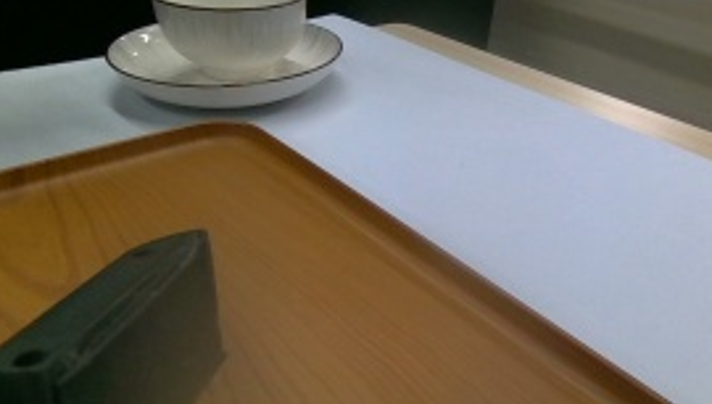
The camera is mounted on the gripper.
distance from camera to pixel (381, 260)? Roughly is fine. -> Somewhere near 11 inches.
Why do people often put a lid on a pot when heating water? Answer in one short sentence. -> A lid traps heat so the water boils faster.
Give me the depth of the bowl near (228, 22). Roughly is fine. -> 16 inches from the camera.
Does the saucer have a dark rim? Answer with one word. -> Yes
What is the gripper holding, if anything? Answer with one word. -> Nothing
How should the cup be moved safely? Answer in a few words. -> Gently, keeping it upright
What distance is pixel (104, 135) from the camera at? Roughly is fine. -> Roughly 16 inches.
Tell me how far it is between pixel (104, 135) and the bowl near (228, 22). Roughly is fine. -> About 4 inches apart.
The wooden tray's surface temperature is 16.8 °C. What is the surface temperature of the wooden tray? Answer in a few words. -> 16.8 °C
